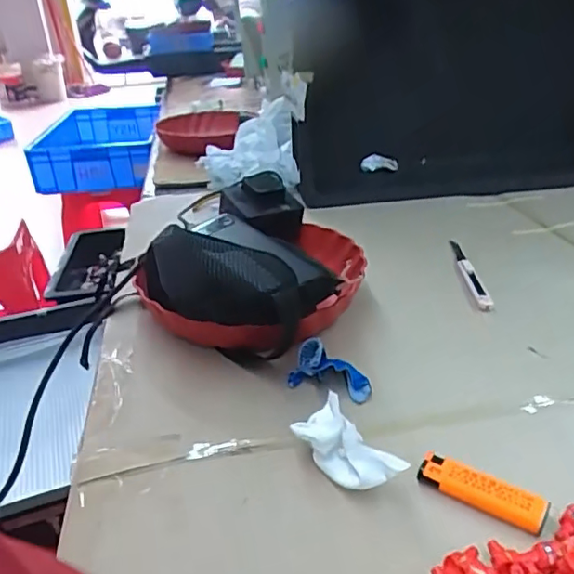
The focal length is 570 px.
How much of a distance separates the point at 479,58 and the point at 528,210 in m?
0.251

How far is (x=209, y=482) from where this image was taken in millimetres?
399

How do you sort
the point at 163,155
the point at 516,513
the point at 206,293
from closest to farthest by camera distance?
the point at 516,513
the point at 206,293
the point at 163,155

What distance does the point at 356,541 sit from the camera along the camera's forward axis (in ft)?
1.163

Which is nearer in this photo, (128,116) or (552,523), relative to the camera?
(552,523)

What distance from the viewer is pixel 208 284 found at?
50.0 centimetres

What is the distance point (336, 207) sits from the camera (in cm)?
86.4

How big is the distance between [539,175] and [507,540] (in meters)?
0.843

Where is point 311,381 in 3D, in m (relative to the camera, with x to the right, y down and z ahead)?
(0.021, 0.081, 0.487)

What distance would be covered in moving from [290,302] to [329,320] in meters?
0.092

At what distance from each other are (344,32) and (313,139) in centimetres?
18.8

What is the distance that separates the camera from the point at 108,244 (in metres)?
1.211

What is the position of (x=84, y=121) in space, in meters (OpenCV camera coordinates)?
(-0.672, -0.549, 1.889)

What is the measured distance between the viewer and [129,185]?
1711mm

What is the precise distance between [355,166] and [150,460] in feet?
2.196

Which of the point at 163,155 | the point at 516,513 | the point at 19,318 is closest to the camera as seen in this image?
the point at 516,513

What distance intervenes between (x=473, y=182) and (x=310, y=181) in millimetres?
297

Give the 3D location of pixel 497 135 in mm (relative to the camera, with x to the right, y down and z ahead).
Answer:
(376, -271, 1019)

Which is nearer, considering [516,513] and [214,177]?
[516,513]

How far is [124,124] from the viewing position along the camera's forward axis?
1880 mm

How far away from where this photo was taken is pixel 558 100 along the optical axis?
40.46 inches

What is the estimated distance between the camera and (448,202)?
2.874 ft
